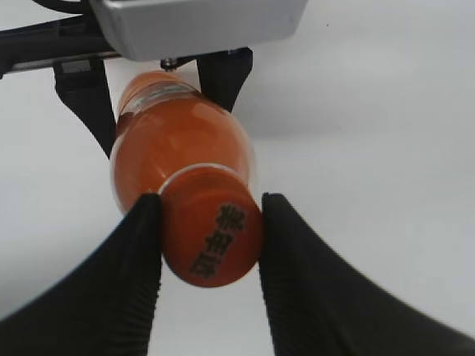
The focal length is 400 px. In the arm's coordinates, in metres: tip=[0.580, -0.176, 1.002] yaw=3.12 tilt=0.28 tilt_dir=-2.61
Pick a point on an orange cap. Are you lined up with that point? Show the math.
Orange cap: at (212, 236)
Going straight down, the gripper lands at: (212, 228)
Gap right in the image ~ -0.004 m
Gap up in the image ~ 0.005 m
Image right, in the arm's axes = (cos(yaw), sin(yaw)) = (cos(3.12), sin(3.12)) = (-1.000, 0.022)
Image up, in the arm's axes = (-sin(yaw), cos(yaw)) = (-0.022, -1.000)
Move = gap right * image right + gap up * image up = -0.004 * (-1.000, 0.022) + 0.005 * (-0.022, -1.000) = (0.004, -0.005) m
Target = tip + move = (0.580, -0.176) + (0.004, -0.005) = (0.584, -0.181) m
Distance to move = sqrt(0.004**2 + (-0.005)**2) = 0.006 m
Lined up (within 0.02 m)? 0.006 < 0.02, so yes
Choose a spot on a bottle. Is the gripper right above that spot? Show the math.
Bottle: at (181, 141)
Going straight down, the gripper lands at: (212, 228)
Gap right in the image ~ -0.004 m
Gap up in the image ~ 0.020 m
Image right, in the arm's axes = (cos(yaw), sin(yaw)) = (cos(3.12), sin(3.12)) = (-1.000, 0.022)
Image up, in the arm's axes = (-sin(yaw), cos(yaw)) = (-0.022, -1.000)
Move = gap right * image right + gap up * image up = -0.004 * (-1.000, 0.022) + 0.020 * (-0.022, -1.000) = (0.004, -0.020) m
Target = tip + move = (0.580, -0.176) + (0.004, -0.020) = (0.584, -0.196) m
Distance to move = sqrt(0.004**2 + (-0.020)**2) = 0.02040 m
Lined up (within 0.02 m)? 0.02040 >= 0.02, so no
